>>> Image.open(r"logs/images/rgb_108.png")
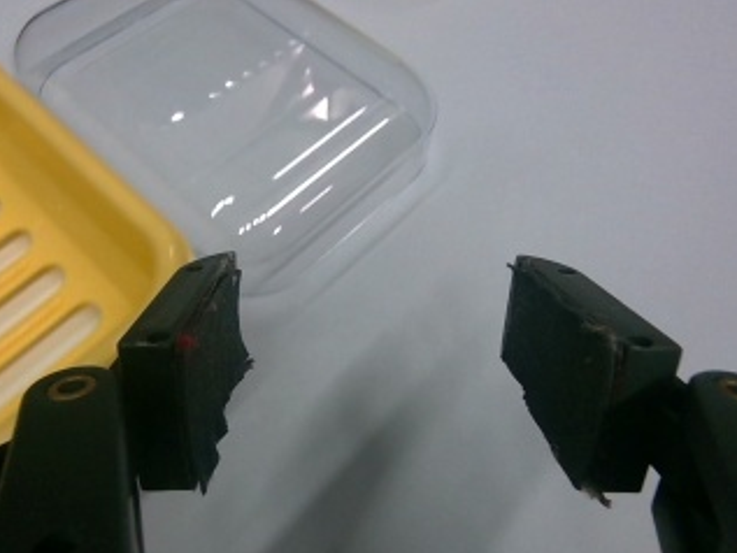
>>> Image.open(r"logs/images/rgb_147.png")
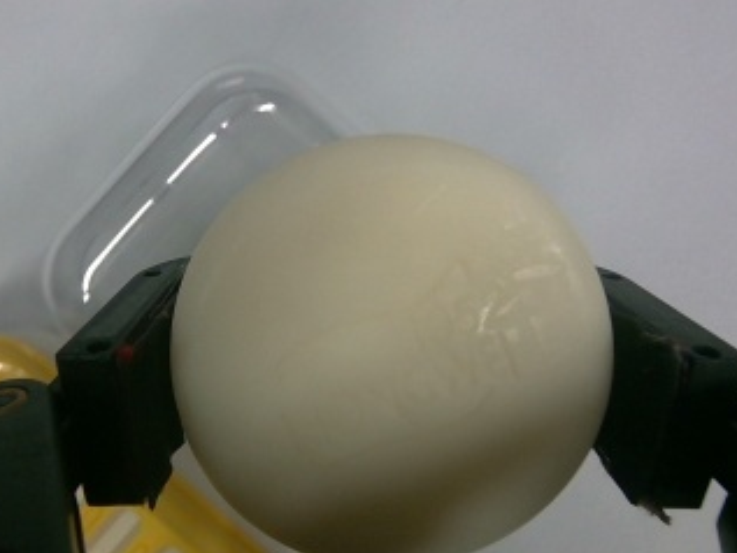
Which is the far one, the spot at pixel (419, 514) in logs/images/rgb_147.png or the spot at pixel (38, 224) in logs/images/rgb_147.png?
The spot at pixel (38, 224) in logs/images/rgb_147.png, I'd say.
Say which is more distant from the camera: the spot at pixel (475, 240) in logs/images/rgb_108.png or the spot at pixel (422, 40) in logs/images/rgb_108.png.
I think the spot at pixel (422, 40) in logs/images/rgb_108.png.
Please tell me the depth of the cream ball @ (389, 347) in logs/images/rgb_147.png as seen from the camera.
That's 6.9 cm.
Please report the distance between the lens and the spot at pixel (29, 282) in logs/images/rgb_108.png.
Looks like 13.6 cm.
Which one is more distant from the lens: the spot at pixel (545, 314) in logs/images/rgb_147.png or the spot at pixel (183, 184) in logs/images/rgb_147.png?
The farther one is the spot at pixel (183, 184) in logs/images/rgb_147.png.
